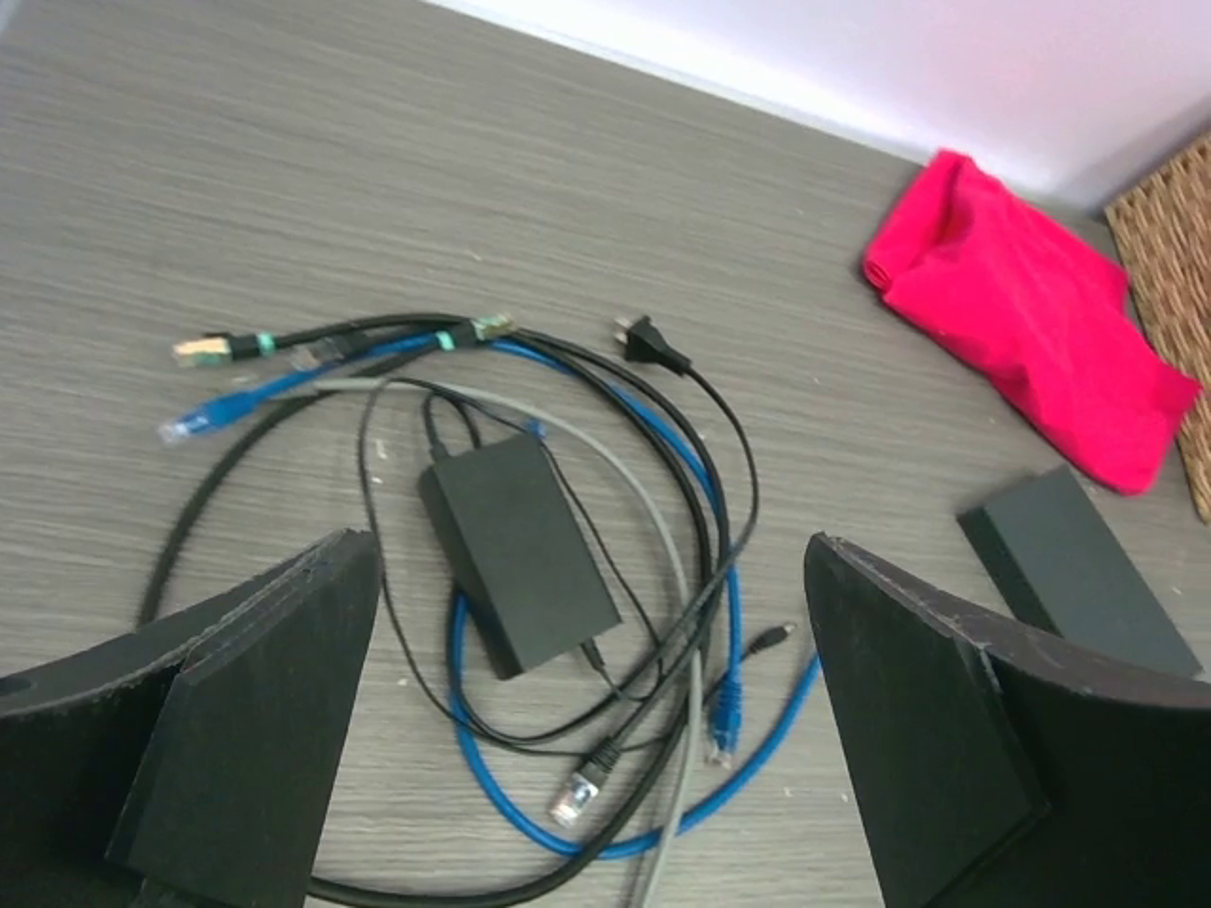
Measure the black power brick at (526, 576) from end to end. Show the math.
Actual size ≈ 10.1 cm
Endpoints: (471, 451), (561, 654)
Apparent size = √((561 − 471)² + (654 − 451)²) = 222 px
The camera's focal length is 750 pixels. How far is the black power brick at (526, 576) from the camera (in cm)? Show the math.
Distance = focal length × actual size ÷ apparent size = 750 × 10.1 ÷ 222 = 34.1 cm
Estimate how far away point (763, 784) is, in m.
0.375
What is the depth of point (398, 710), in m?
0.333
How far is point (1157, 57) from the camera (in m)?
0.618
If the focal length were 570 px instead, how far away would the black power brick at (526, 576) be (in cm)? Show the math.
Distance = focal length × actual size ÷ apparent size = 570 × 10.1 ÷ 222 = 25.9 cm
